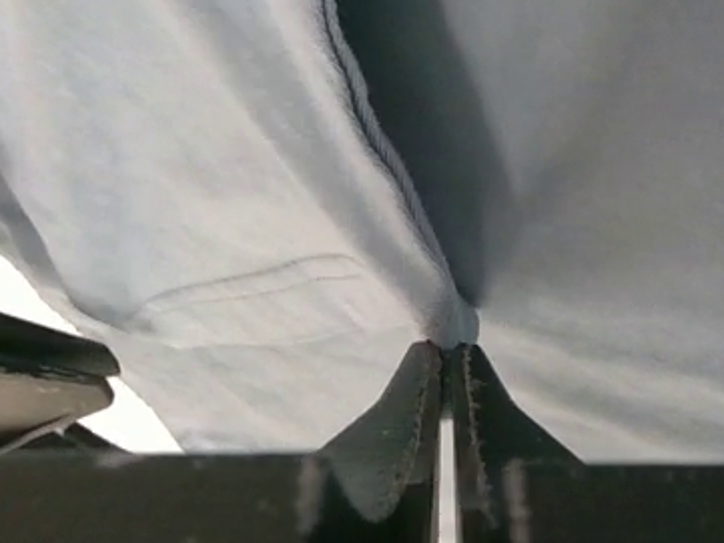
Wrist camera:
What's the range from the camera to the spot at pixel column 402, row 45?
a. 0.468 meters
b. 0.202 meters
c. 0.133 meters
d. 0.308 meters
c
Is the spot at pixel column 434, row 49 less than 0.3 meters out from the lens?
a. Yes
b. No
a
